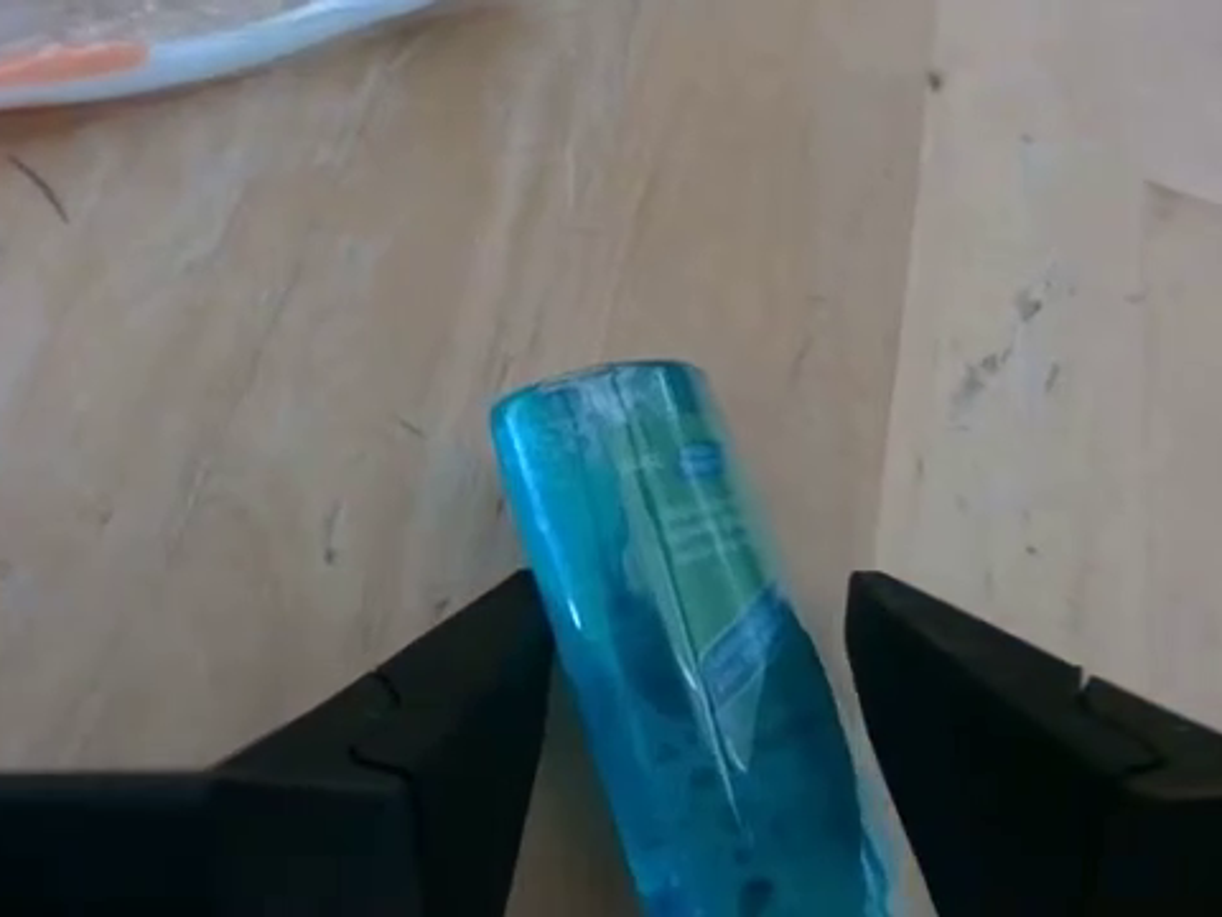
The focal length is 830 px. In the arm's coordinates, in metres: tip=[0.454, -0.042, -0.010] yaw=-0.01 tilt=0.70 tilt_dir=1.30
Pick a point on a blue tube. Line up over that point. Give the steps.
Blue tube: pixel (675, 587)
Where the gripper would land: (697, 604)
Offset right in the image: about -0.011 m
Offset up in the image: about -0.002 m
Image right, in the arm's axes = (cos(yaw), sin(yaw)) = (cos(-0.01), sin(-0.01)) = (1.000, -0.010)
Image up, in the arm's axes = (-sin(yaw), cos(yaw)) = (0.010, 1.000)
Move = offset right * image right + offset up * image up = -0.011 * (1.000, -0.010) + (-0.002) * (0.010, 1.000) = (-0.011, -0.002) m
Goal = tip + move = (0.454, -0.042) + (-0.011, -0.002) = (0.443, -0.044) m
Length of the move = sqrt((-0.011)^2 + (-0.002)^2) = 0.011 m
Lined up already (within 0.02 m)? 0.011 < 0.02, so yes
